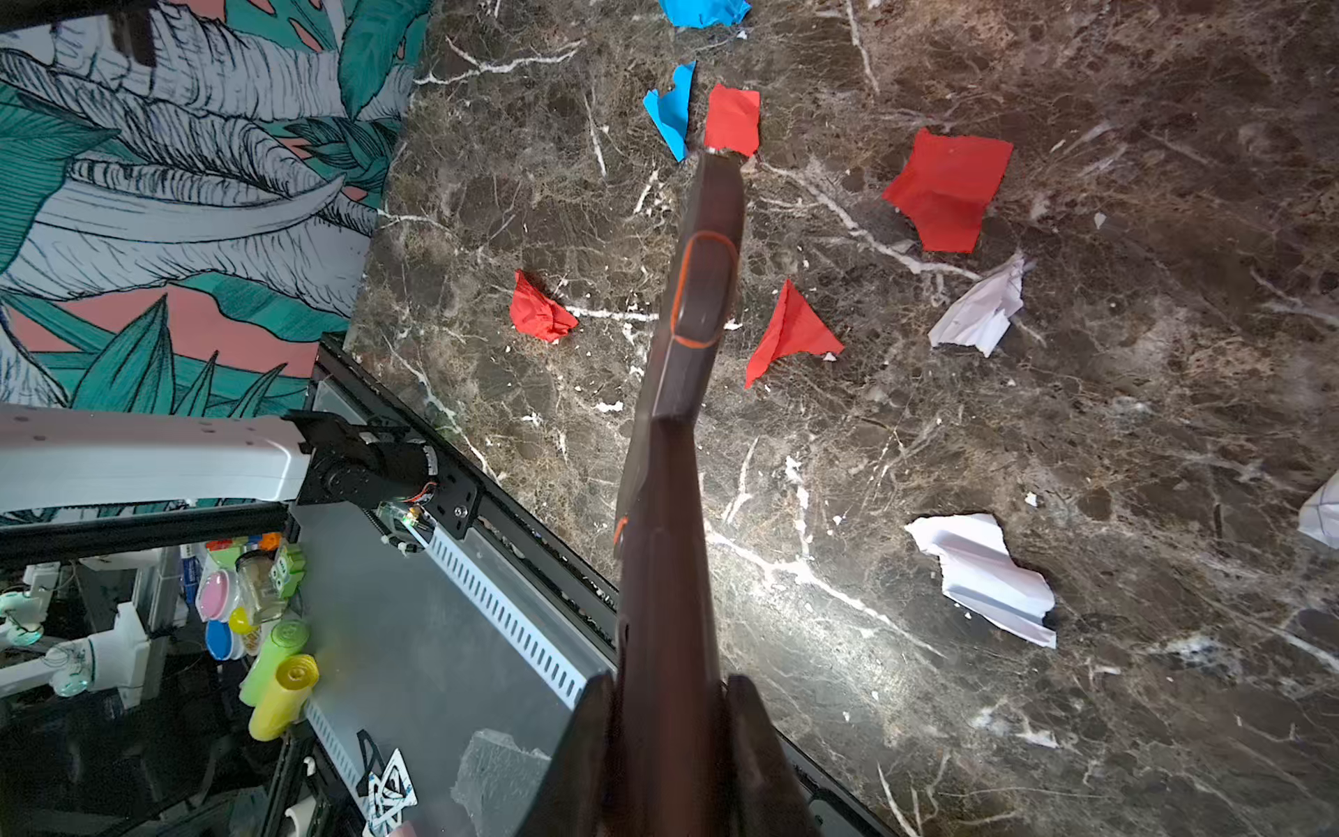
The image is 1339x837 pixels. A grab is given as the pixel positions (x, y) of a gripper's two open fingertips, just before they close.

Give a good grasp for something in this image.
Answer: [[924, 580], [1066, 571]]

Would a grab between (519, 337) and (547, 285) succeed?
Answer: Yes

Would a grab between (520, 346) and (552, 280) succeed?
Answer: Yes

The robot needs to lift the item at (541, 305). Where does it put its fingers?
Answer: [[522, 342], [552, 285]]

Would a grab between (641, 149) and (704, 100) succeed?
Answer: Yes

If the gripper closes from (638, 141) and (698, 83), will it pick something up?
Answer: Yes

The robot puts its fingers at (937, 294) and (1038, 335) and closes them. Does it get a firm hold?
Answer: Yes

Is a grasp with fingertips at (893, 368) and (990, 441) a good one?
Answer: No

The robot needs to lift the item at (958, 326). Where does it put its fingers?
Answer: [[946, 294], [1027, 334]]

